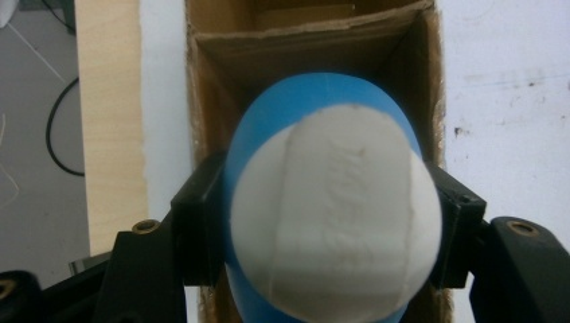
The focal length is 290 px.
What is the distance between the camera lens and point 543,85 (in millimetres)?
258

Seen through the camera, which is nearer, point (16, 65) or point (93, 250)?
point (93, 250)

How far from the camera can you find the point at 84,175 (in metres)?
1.07

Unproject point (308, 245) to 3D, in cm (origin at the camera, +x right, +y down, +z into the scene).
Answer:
(0.5, 1.7, 5.9)

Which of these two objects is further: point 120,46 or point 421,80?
point 120,46

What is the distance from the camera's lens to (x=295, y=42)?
12.6 cm

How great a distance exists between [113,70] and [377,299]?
1.198 ft

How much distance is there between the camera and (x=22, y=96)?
1104 millimetres

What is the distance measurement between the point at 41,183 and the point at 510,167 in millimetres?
1404

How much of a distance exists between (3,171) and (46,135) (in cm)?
22.6

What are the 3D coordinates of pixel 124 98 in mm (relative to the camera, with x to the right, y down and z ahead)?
(-180, -70, 324)

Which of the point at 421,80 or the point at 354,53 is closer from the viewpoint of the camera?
the point at 421,80

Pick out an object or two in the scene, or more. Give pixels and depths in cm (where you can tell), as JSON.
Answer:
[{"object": "white cap", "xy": [332, 216], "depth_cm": 6.0}, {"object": "blue bottle", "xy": [316, 106]}]

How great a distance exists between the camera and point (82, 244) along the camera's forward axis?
1.07 metres

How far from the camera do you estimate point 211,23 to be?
0.477 feet

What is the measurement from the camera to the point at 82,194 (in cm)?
107.3

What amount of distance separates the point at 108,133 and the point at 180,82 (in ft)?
0.35

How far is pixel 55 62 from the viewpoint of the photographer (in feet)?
3.57
